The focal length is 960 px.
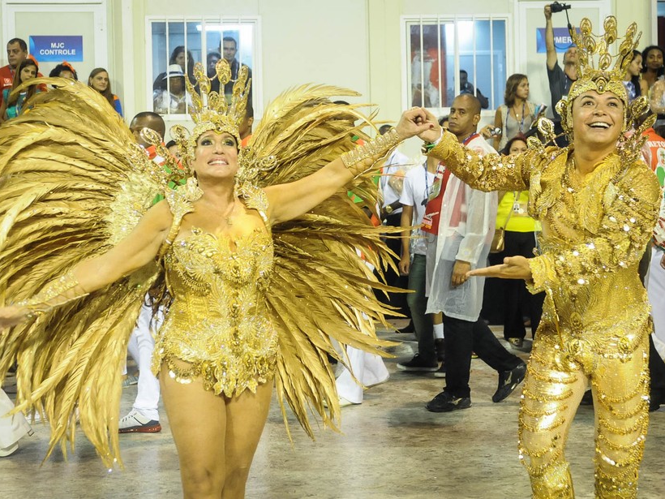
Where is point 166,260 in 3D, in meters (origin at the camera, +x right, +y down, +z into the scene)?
(-0.65, 0.04, 3.77)

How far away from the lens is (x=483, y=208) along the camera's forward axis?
20.0ft

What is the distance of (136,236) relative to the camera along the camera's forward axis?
12.2ft

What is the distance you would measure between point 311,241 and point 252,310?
689mm

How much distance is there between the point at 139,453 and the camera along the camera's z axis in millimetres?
5663

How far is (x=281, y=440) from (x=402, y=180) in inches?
107

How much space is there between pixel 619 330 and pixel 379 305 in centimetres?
108

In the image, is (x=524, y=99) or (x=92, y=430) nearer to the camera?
(x=92, y=430)

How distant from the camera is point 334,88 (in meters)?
4.50

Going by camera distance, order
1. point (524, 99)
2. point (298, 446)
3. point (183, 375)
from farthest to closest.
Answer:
point (524, 99)
point (298, 446)
point (183, 375)

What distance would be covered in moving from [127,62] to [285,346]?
8.58 metres

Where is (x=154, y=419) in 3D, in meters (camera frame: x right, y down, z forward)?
(-1.14, 1.09, 6.16)

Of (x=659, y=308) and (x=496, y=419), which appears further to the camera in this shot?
(x=659, y=308)

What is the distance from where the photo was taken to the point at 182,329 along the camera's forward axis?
3.73m

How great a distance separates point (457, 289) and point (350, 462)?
147 centimetres

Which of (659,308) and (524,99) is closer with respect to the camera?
(659,308)

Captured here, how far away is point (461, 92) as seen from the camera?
40.1 feet

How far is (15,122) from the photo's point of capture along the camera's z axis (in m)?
4.21

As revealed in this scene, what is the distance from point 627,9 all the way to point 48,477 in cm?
981

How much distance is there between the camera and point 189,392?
3.65 meters

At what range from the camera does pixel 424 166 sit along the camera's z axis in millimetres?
7512

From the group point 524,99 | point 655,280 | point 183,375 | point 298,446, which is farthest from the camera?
point 524,99

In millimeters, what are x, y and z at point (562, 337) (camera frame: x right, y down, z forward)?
(937, 357, 3913)
